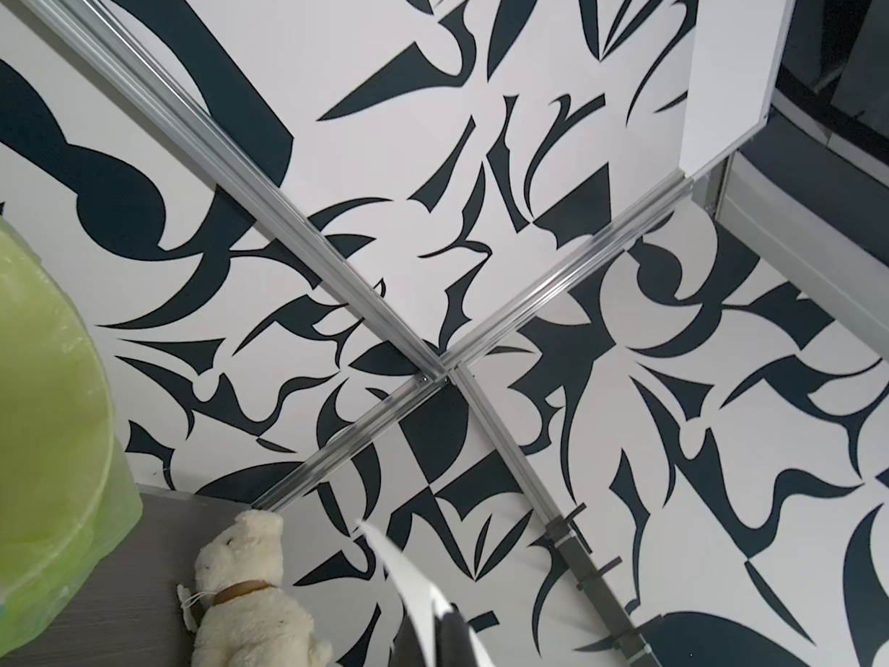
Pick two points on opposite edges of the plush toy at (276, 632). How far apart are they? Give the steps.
Real span ≈ 15.5 cm
Edge pixels: (202, 620), (327, 641)
Apparent span = √((327 - 202)² + (641 - 620)²) = 127 px
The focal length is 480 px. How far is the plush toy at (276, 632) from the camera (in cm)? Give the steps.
Depth = focal length · real span / apparent span = 480 · 15.5 / 127 = 58.6 cm
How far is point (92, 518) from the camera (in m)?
0.233
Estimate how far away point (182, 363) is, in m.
0.611
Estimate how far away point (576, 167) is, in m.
0.699
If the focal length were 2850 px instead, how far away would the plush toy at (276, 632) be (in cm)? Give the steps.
Depth = focal length · real span / apparent span = 2850 · 15.5 / 127 = 347.8 cm
